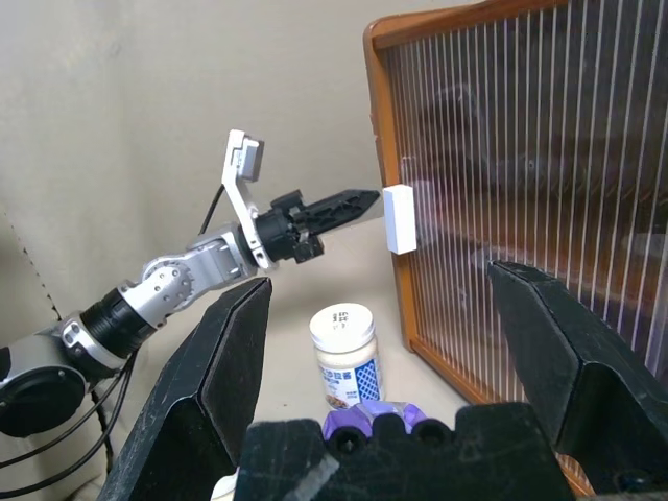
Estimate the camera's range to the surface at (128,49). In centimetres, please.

70.1 cm

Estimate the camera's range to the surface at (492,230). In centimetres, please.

27.6 cm

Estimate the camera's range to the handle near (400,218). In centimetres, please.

36.4 cm

